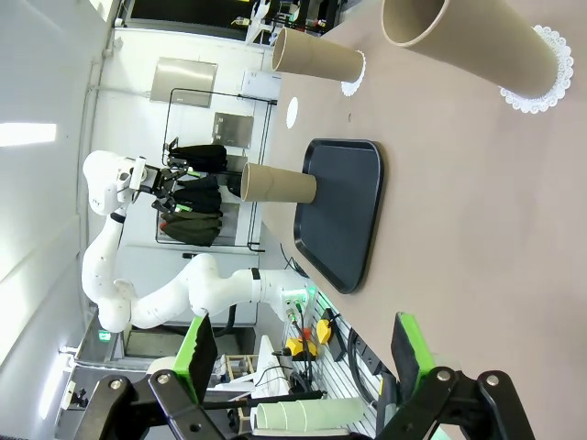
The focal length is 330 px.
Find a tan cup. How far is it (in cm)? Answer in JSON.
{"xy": [263, 183], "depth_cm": 68.1}
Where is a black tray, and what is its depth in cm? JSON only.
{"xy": [333, 226], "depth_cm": 64.8}
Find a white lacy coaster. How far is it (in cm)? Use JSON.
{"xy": [538, 104], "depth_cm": 23.5}
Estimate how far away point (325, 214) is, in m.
0.688
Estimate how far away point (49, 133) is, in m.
2.433
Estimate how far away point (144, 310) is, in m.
0.976
